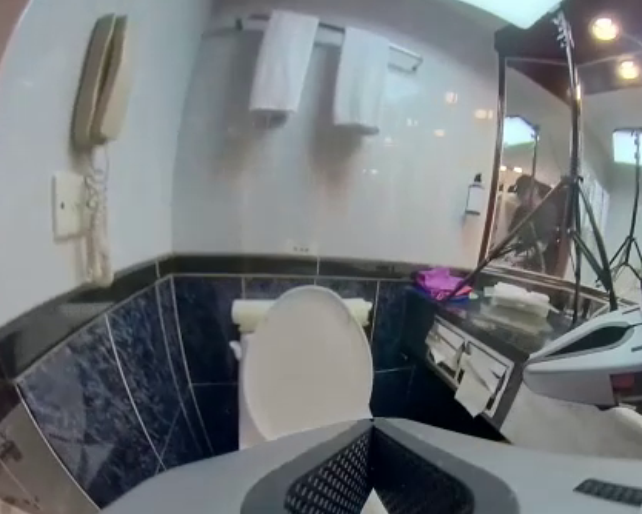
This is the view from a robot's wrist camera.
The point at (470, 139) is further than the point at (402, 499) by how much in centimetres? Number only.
73.7
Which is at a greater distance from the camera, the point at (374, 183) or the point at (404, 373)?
point at (404, 373)
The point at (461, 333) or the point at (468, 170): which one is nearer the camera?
point at (461, 333)
